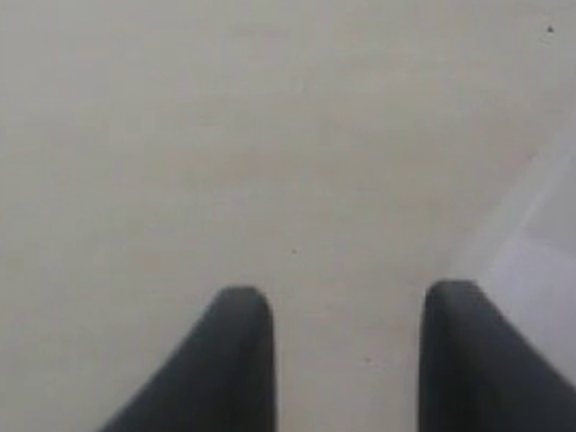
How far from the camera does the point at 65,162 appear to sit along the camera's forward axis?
1.384 feet

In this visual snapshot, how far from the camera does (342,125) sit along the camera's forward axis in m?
0.418

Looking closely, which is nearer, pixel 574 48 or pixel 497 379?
pixel 497 379

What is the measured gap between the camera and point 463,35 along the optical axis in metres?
0.455

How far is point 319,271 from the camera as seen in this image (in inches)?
14.16

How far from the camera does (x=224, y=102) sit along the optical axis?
1.439ft

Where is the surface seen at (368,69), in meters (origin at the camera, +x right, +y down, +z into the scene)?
(0.034, -0.062, 0.445)

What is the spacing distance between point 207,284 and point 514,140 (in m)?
0.129

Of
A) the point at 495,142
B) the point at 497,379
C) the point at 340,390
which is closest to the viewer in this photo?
the point at 497,379

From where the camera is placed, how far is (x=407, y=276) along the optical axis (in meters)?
0.353

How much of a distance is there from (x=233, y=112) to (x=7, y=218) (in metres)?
0.097

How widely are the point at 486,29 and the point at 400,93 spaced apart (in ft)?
0.192

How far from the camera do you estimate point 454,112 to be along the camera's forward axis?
1.362ft

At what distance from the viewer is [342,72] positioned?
446 millimetres

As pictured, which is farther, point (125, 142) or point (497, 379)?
point (125, 142)

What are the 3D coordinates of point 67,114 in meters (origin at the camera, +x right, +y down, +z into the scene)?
(-0.092, -0.042, 0.445)

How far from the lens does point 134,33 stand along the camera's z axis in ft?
1.602

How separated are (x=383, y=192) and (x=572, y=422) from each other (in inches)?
11.75

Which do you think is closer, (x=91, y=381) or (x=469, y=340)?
(x=469, y=340)

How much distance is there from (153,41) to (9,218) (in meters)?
0.120

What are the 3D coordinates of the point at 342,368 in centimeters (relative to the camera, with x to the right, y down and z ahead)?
(1.7, 4.6, 32.7)

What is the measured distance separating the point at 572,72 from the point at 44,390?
23.9cm

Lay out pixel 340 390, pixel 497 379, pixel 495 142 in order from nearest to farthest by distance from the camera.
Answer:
1. pixel 497 379
2. pixel 340 390
3. pixel 495 142
